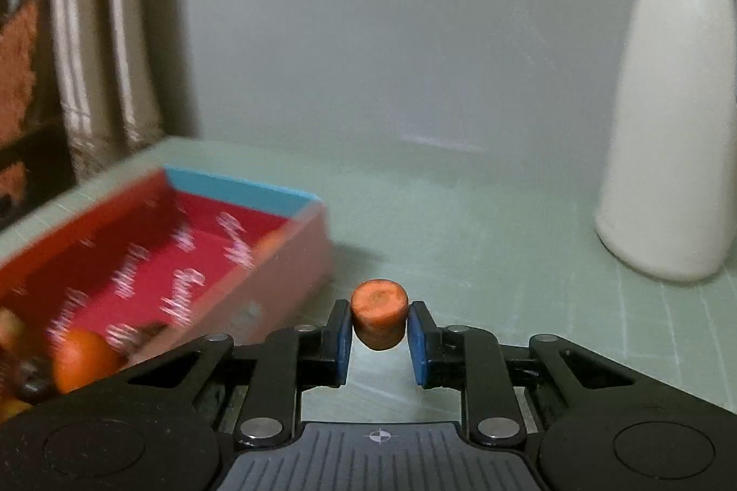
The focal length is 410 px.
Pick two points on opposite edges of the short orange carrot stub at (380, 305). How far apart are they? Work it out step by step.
Real size ≈ 2.3 cm
Edge pixels: (380, 279), (380, 351)
Size in pixels = 351 - 279 = 72 px
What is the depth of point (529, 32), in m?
0.35
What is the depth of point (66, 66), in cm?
49.4
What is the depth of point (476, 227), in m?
0.33
